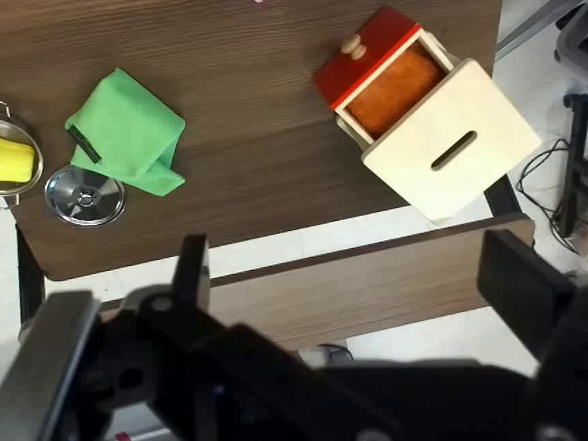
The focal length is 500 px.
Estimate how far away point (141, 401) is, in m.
0.12
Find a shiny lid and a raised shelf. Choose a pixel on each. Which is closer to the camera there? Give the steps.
Shiny lid: pixel (86, 196), depth ~ 63.3 cm
Raised shelf: pixel (336, 297), depth ~ 72.1 cm
Depths: 63.3 < 72.1
Answer: shiny lid
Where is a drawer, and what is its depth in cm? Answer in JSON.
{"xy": [379, 55], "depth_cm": 50.3}
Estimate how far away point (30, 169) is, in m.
0.58
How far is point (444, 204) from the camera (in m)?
0.59
